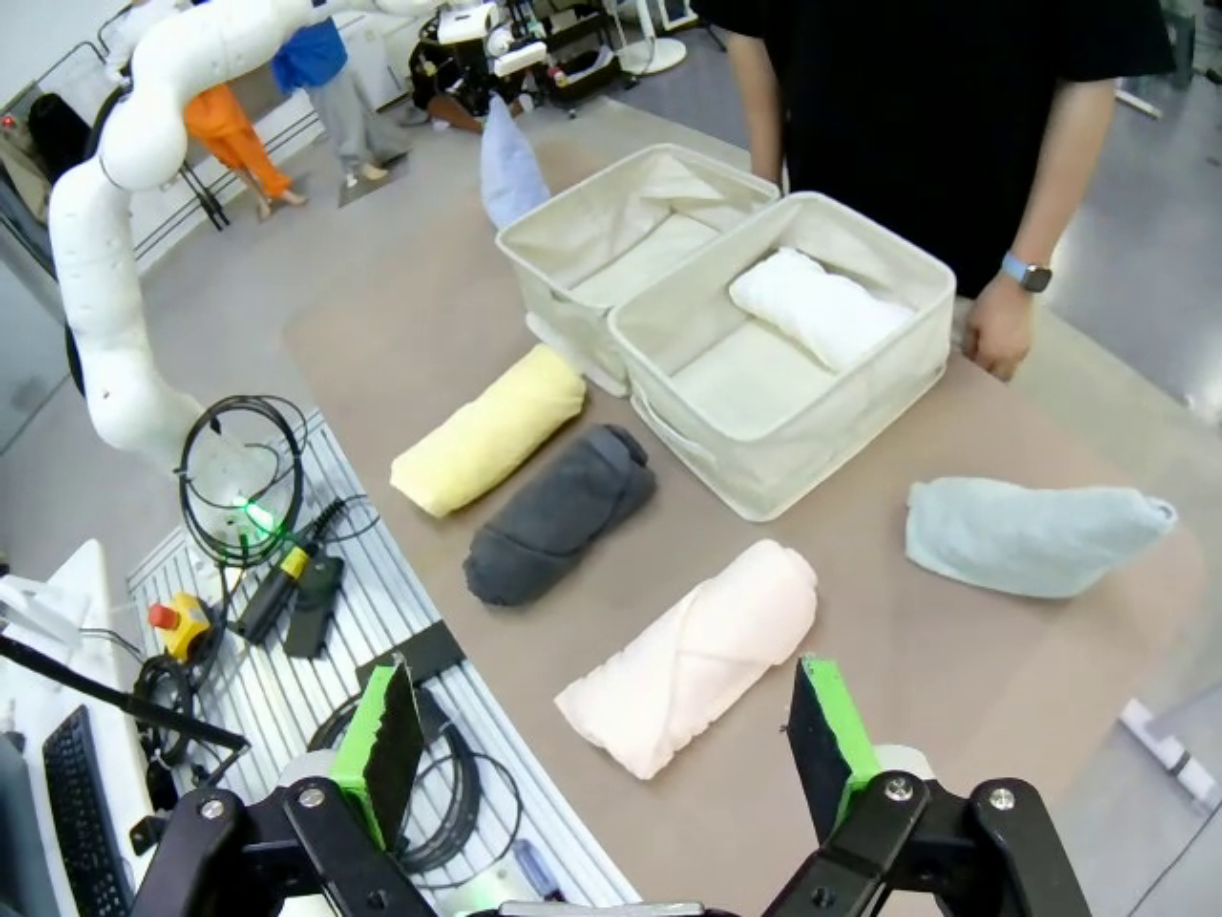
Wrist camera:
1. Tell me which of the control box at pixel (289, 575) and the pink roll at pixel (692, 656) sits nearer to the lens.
The pink roll.
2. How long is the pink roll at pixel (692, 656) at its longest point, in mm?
Around 220mm.
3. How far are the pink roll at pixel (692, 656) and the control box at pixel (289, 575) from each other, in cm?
Around 66.4cm.
